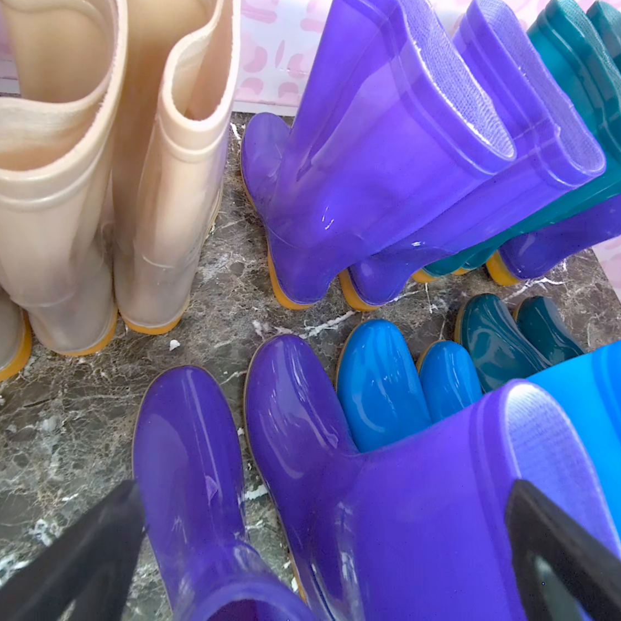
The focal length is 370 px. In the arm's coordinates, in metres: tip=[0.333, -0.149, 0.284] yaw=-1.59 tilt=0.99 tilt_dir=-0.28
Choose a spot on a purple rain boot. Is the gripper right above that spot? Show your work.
Purple rain boot: pixel (395, 140)
Going straight down, the gripper lands at: (215, 494)
Offset right in the picture ≈ 0.060 m
Offset up in the picture ≈ 0.175 m
Picture right, in the arm's axes = (cos(yaw), sin(yaw)) = (cos(-1.59), sin(-1.59)) = (-0.019, -1.000)
Picture up, in the arm's axes = (-sin(yaw), cos(yaw)) = (1.000, -0.019)
Move = offset right × picture right + offset up × picture up = 0.060 × (-0.019, -1.000) + 0.175 × (1.000, -0.019) = (0.174, -0.063) m
Goal = tip + move = (0.333, -0.149) + (0.174, -0.063) = (0.507, -0.212) m
Distance to move = √(0.174² + (-0.063)²) = 0.185 m
Lined up (within 0.02 m)? 0.185 ≥ 0.02, so no
